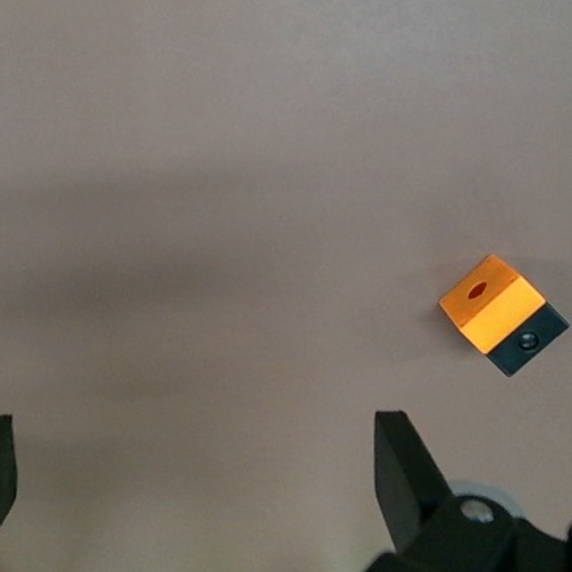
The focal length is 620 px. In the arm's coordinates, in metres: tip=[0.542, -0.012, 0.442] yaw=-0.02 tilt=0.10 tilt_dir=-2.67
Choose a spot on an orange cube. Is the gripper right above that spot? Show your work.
Orange cube: at (490, 301)
Where the gripper would land: (261, 186)
Offset right in the image ≈ 0.202 m
Offset up in the image ≈ -0.090 m
Image right, in the arm's axes = (cos(yaw), sin(yaw)) = (cos(-0.02), sin(-0.02)) = (1.000, -0.020)
Image up, in the arm's axes = (-sin(yaw), cos(yaw)) = (0.020, 1.000)
Move = offset right · image right + offset up · image up = 0.202 · (1.000, -0.020) + (-0.090) · (0.020, 1.000) = (0.200, -0.094) m
New position = tip + move = (0.542, -0.012) + (0.200, -0.094) = (0.742, -0.106) m
Length of the move = √(0.200² + (-0.094)²) = 0.221 m
Lined up (within 0.02 m)? 0.221 ≥ 0.02, so no
